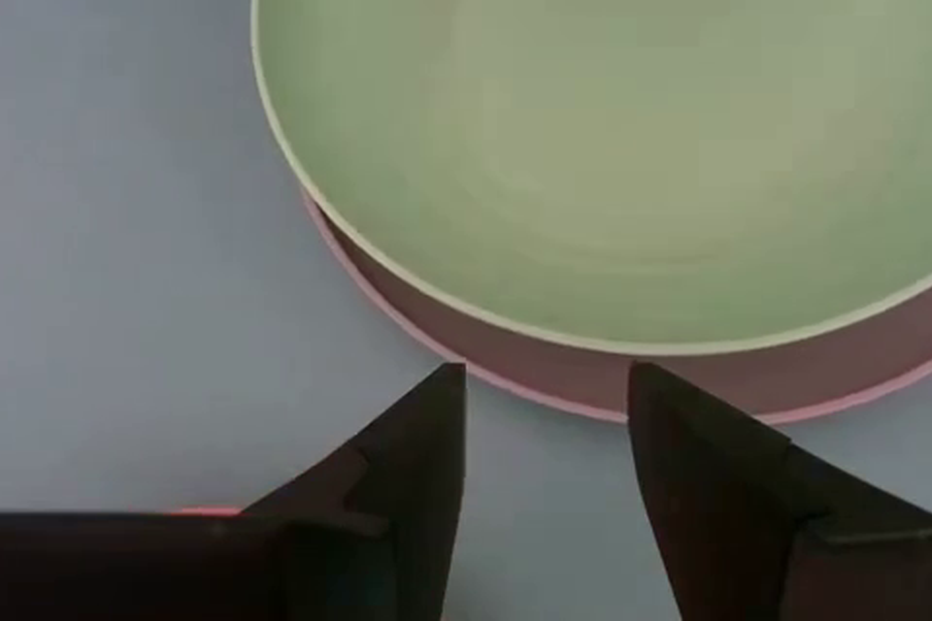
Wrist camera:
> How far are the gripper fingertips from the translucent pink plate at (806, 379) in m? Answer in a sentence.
The translucent pink plate at (806, 379) lies roughly 0.097 meters from the fingertips.
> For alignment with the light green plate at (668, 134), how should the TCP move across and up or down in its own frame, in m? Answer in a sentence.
The alignment correction needed for the light green plate at (668, 134) in the gripper's frame is 0.048 meters right and 0.030 meters up.
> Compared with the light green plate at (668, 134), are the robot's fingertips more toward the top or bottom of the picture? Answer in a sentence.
The robot's fingertips are closer to the bottom edge than the light green plate at (668, 134).
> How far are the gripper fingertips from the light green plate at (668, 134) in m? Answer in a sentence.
The light green plate at (668, 134) lies roughly 0.124 meters from the fingertips.
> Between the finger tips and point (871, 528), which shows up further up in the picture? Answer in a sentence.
The finger tips are further up in the picture.
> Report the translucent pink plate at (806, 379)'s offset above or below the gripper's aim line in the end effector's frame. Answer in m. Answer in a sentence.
The TCP, moving up or down in the end effector's frame to center on the translucent pink plate at (806, 379), needs to go 0.028 meters down.
